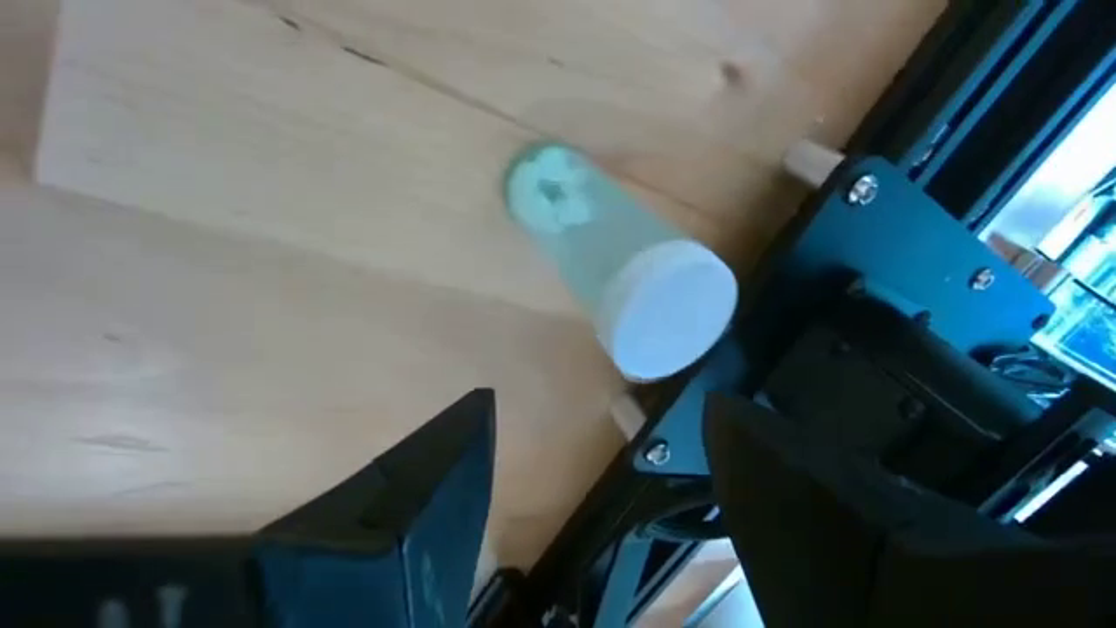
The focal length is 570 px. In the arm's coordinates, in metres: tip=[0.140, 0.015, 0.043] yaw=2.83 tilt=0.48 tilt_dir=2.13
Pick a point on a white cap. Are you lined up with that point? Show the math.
White cap: pixel (670, 314)
Going straight down, the gripper lands at: (512, 249)
Error right in the image ≈ 0.011 m
Error up in the image ≈ 0.019 m, ignoring height (the point only appears below the landing spot because of the viewpoint)
Image right, in the arm's axes = (cos(yaw), sin(yaw)) = (cos(2.83), sin(2.83)) = (-0.952, 0.307)
Image up, in the arm's axes = (-sin(yaw), cos(yaw)) = (-0.307, -0.952)
Move = error right × image right + error up × image up = 0.011 × (-0.952, 0.307) + 0.019 × (-0.307, -0.952) = (-0.016, -0.015) m
Goal = tip + move = (0.140, 0.015) + (-0.016, -0.015) = (0.124, 0.000) m
Distance to move = √((-0.016)² + (-0.015)²) = 0.022 m
Lined up (within 0.02 m)? 0.022 ≥ 0.02, so no
